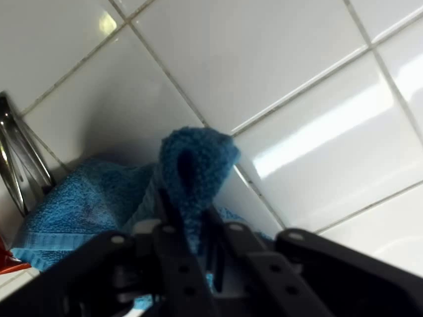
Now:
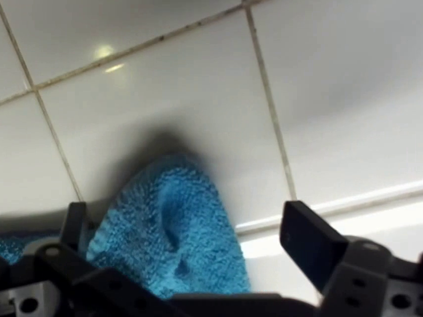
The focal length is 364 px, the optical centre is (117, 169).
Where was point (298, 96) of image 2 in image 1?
out of view
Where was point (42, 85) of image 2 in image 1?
[133, 15]
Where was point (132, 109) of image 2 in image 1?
[211, 5]
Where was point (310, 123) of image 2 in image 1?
out of view
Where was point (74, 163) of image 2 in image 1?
[174, 69]
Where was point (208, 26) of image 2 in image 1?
out of view
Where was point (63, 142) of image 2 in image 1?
[161, 54]
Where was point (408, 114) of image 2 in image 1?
out of view
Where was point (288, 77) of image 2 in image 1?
out of view
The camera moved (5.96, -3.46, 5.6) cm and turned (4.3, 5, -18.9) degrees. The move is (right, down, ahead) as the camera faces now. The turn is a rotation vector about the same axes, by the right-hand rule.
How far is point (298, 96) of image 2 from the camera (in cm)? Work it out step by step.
Same point in image 1: out of view, so can't triangulate
Depth ≈ 17.3 cm
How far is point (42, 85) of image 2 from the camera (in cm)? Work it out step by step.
Same point in image 1: (133, 15)
Lens distortion: small
With the camera's turn undone = (133, 15) rotated by (-4.3, -5, 18.9) degrees = (145, 54)
Shift in x = 145 − 42 = 103 px
Pixels from centre = 145 − 117 = 28 px
Depth = (focal length × move right − pixels from centre × move ahead) / shift = (364 × 5.96 − 28 × 5.6) / 103 = (2169.44 − 156.8) / 103 = 2012.64 / 103 = 19.5 cm
